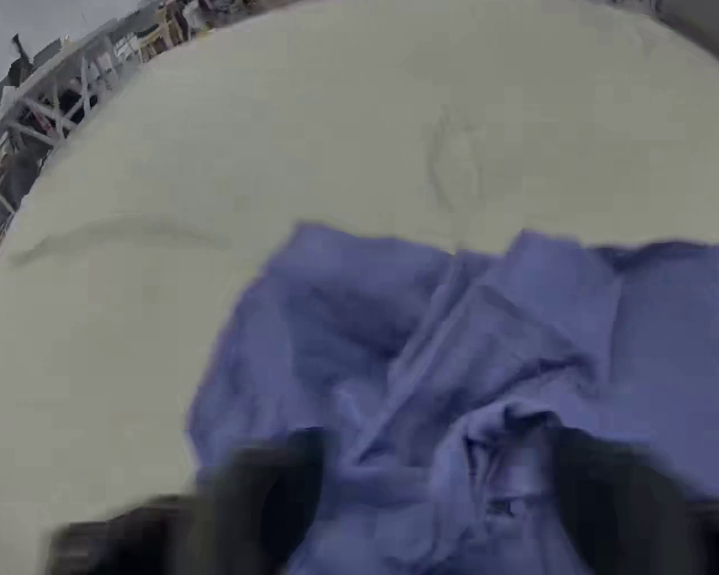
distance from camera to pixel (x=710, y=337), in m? Around 0.121 m
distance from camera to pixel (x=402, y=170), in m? Around 0.244 m
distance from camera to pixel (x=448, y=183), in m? Around 0.229 m
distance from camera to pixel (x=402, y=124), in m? Around 0.272 m
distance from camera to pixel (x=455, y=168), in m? Around 0.234 m
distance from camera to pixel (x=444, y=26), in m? Around 0.422 m
